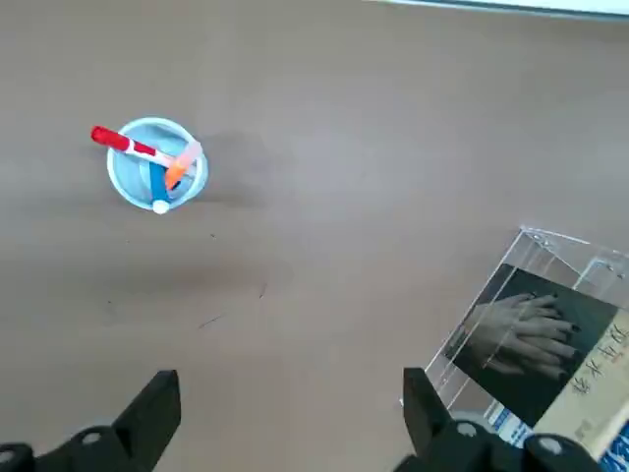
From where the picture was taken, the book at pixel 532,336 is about 46.5cm away.
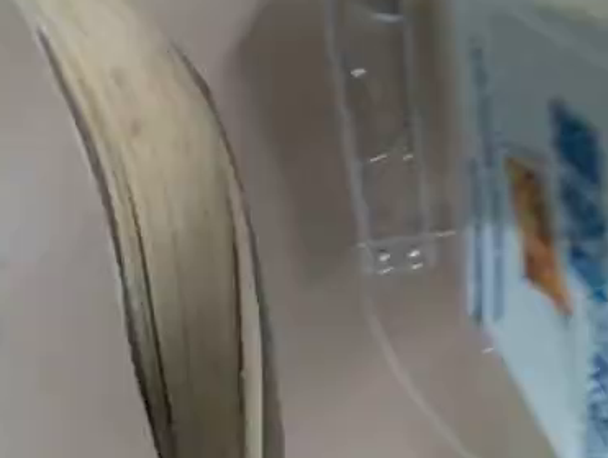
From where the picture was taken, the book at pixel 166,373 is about 10.3cm away.
